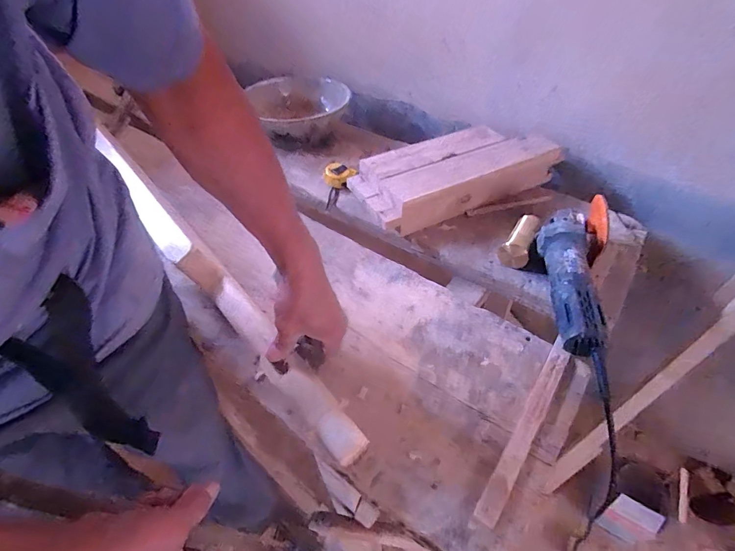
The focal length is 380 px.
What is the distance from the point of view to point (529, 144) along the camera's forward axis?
0.78 m

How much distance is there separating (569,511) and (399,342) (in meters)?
0.77

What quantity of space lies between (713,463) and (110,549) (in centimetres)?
133.7

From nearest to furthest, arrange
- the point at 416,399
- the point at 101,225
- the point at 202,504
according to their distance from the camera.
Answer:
1. the point at 202,504
2. the point at 101,225
3. the point at 416,399

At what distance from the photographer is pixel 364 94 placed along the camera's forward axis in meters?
1.11

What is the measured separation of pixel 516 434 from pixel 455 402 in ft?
0.25

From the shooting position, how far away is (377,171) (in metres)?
0.71

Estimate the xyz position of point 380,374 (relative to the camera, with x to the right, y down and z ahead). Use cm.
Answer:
(1.8, 13.0, 49.7)

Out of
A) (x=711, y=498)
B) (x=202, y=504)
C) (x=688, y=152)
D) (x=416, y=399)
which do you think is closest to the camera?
(x=202, y=504)

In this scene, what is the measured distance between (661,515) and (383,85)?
124.4cm

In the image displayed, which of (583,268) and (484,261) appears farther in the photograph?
(484,261)

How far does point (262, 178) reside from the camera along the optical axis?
0.38 meters

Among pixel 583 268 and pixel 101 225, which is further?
pixel 583 268

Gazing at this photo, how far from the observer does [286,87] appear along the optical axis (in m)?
1.07

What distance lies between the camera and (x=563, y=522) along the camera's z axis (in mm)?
912

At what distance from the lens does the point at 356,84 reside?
1.10 metres

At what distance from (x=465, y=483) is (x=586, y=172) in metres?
0.73

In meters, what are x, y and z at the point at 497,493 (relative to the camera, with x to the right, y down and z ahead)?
(0.136, 0.228, 0.398)

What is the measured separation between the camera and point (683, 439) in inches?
39.59

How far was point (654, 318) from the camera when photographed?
889mm

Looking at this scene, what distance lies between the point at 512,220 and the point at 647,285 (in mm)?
409

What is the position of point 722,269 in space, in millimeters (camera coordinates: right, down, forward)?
(719, -11, 769)

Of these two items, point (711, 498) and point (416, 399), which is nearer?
point (416, 399)
